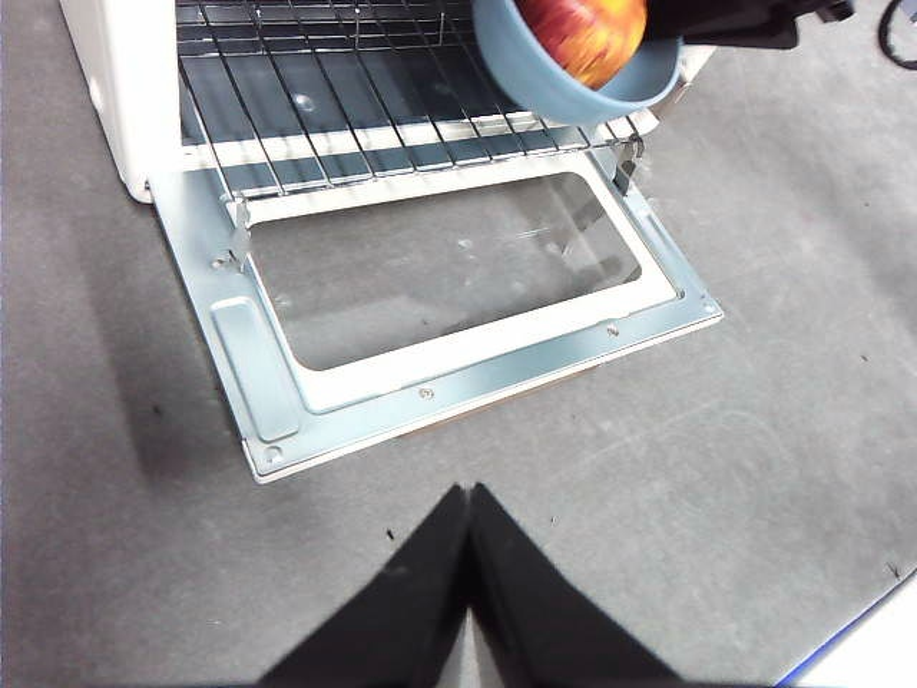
- Tell me whether the jaws would still fall short of the bowl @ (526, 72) once pushed 40 centimeters along their axis. (yes/no)
- no
- tool tip to the apple, distance please
- about 29.0 centimeters
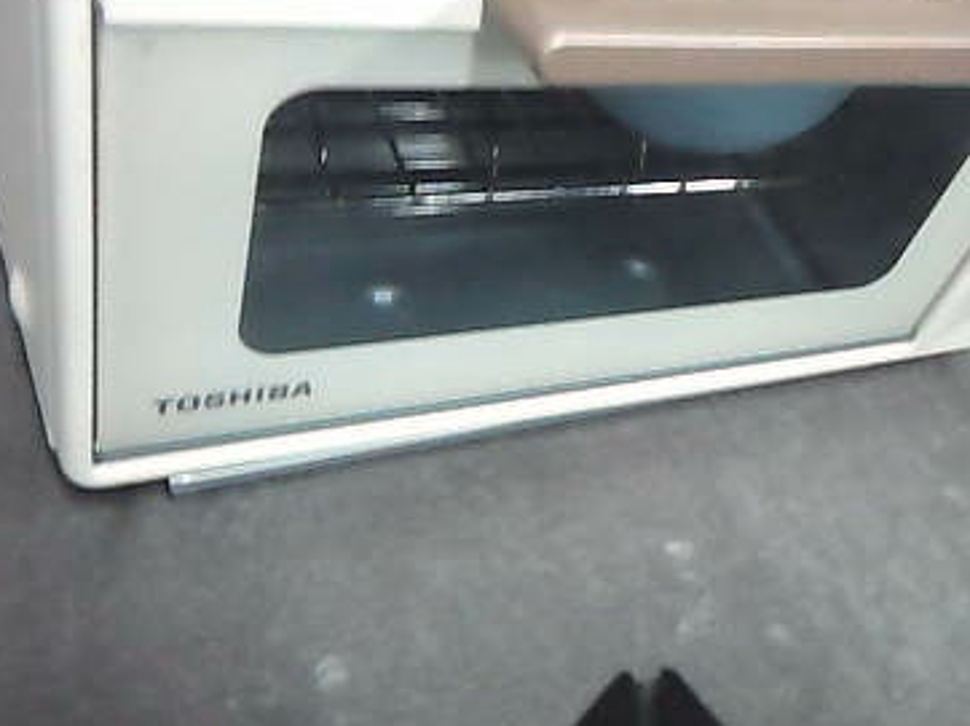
- Tell me whether the jaws would still fall short of the handle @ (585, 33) once pushed 25 centimeters along their axis. (yes/no)
- no
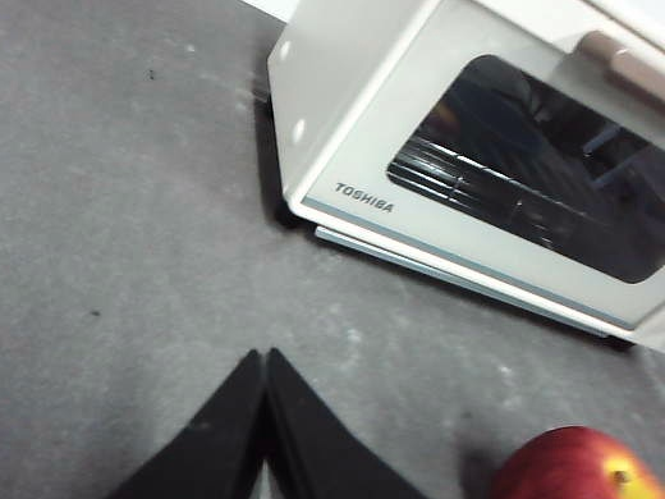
- Tell me whether the jaws would still fall short of the apple once pushed 20 centimeters along their axis. (yes/no)
- no
